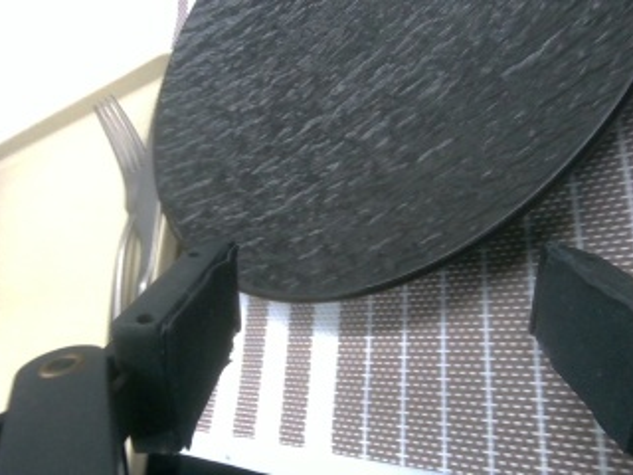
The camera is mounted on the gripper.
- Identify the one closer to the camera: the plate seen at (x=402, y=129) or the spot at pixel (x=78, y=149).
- the plate seen at (x=402, y=129)
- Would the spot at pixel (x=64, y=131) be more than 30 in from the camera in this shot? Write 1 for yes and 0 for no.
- 0
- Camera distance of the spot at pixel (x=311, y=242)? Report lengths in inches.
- 5.7 in
